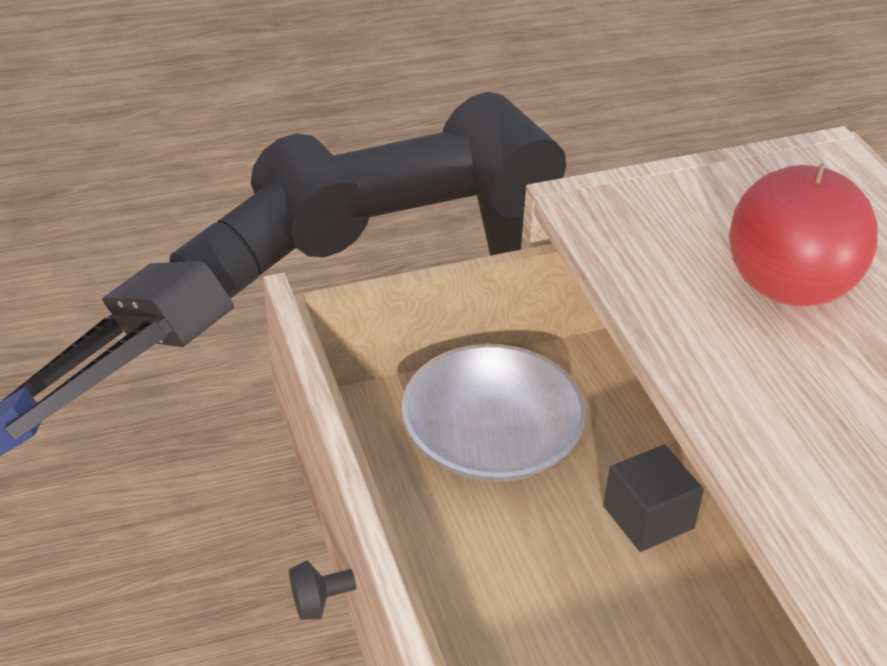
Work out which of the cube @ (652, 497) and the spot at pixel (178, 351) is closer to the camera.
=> cube @ (652, 497)
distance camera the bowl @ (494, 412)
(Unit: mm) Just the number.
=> 731
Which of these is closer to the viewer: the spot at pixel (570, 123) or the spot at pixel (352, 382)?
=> spot at pixel (352, 382)
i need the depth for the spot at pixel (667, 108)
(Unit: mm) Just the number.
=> 1762
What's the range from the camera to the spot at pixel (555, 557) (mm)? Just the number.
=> 661
